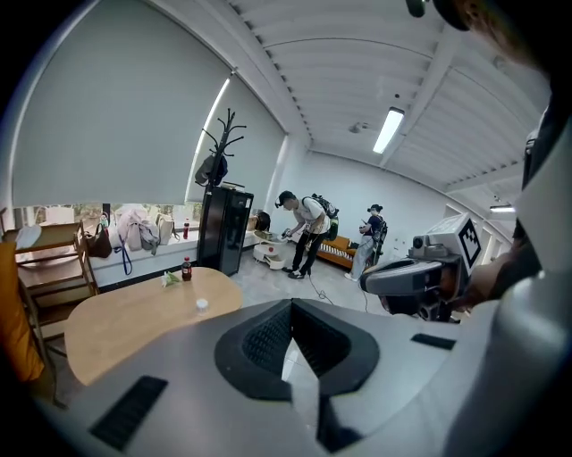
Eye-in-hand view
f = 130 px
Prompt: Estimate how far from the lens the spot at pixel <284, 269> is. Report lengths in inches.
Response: Around 86.7in

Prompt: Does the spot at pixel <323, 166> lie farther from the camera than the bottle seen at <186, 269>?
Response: Yes

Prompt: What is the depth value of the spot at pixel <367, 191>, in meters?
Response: Around 3.001m

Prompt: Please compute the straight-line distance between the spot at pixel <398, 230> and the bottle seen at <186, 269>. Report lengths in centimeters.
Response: Around 390.0cm

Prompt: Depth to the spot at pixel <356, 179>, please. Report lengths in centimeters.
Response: Around 308.3cm

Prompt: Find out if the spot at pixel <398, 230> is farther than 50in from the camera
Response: Yes

